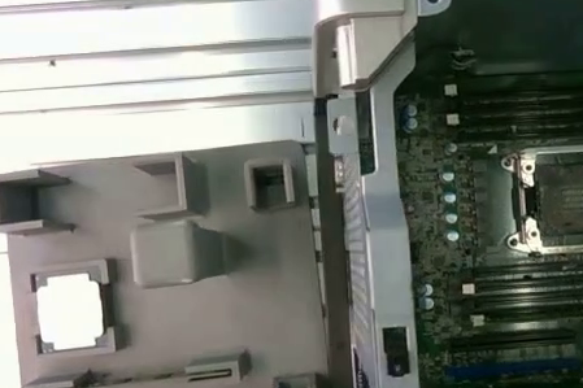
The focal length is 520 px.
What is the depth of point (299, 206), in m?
0.37
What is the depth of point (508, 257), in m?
0.36
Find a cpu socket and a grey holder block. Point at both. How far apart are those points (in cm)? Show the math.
Cpu socket: pixel (570, 206), depth ≈ 36.1 cm
Grey holder block: pixel (13, 192), depth ≈ 34.3 cm
Offset in the image plane ≈ 38.3 cm
Depth offset = 36.1 - 34.3 = 1.8 cm
Total distance = sqrt(offset in the image plane^2 + depth offset^2) = sqrt(38.3^2 + 1.8^2) = 38.3 cm
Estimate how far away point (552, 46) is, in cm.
31.6
